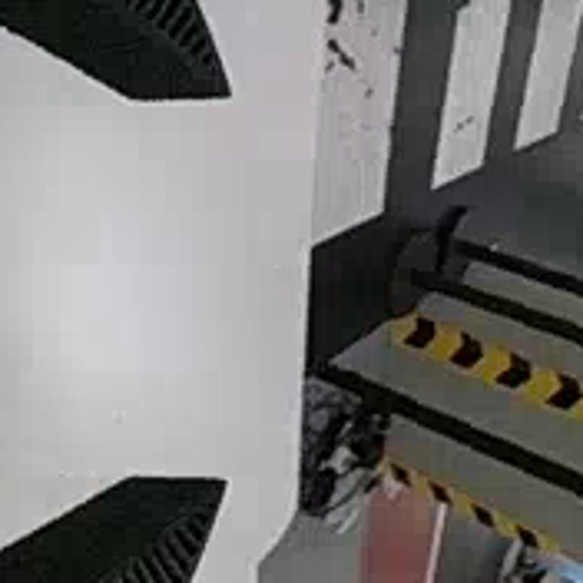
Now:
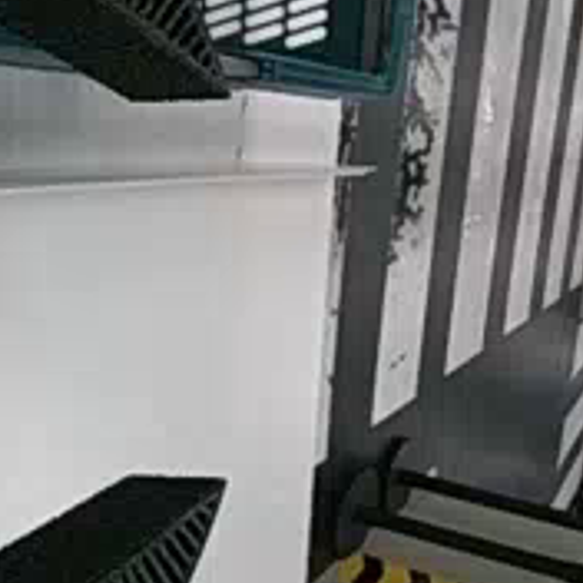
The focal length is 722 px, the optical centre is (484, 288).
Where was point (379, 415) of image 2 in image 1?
[441, 178]
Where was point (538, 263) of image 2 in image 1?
out of view
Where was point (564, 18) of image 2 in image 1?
out of view
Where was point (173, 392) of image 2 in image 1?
out of view
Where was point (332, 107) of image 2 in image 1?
out of view
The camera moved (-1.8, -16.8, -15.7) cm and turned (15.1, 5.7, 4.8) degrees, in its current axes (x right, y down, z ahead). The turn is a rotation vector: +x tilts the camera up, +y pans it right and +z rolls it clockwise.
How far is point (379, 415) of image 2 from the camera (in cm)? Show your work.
Match in image 1: (441, 178)
Lens distortion: small
Without the rotation = (441, 178) rotated by (-15.1, -5.7, -4.8) degrees = (367, 376)
Disparity in y = 376 - 415 = -39 px
Pixels from centre = 376 - 288 = 88 px
Depth = (focal length · move down - pixels from centre · move ahead) / disparity = (722 · (-16.8) - 88 · (-15.7)) / (-39) = (-12129.6 - (-1381.6)) / (-39) = -10748 / (-39) = 275.6 cm
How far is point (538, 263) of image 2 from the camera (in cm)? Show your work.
Match in image 1: out of view, so can't triangulate
Depth ≈ 477.4 cm
